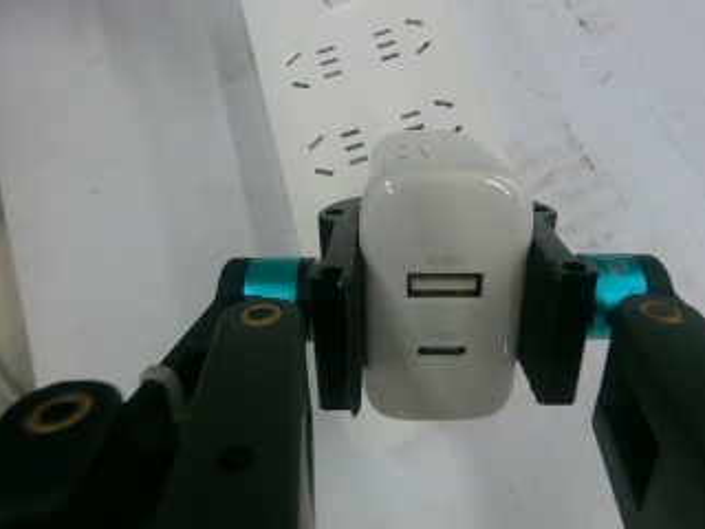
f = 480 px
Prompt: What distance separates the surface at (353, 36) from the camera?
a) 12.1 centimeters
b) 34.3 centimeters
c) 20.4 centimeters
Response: c

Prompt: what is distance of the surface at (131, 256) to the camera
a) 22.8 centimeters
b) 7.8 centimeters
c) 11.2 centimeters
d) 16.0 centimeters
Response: a

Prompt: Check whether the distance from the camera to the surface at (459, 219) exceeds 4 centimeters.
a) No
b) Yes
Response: b

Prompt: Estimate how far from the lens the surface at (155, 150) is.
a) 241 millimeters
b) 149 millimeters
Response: a

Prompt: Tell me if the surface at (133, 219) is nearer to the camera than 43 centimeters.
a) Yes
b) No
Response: a

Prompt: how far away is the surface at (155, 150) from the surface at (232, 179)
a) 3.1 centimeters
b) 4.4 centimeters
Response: b

